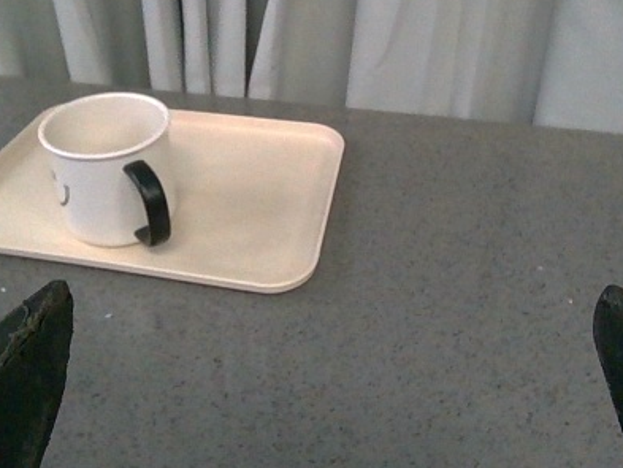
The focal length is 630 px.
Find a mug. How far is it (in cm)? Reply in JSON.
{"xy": [108, 138], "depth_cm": 50.6}
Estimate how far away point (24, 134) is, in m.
0.61
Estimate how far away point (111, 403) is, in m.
0.37
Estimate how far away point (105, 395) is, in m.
0.37
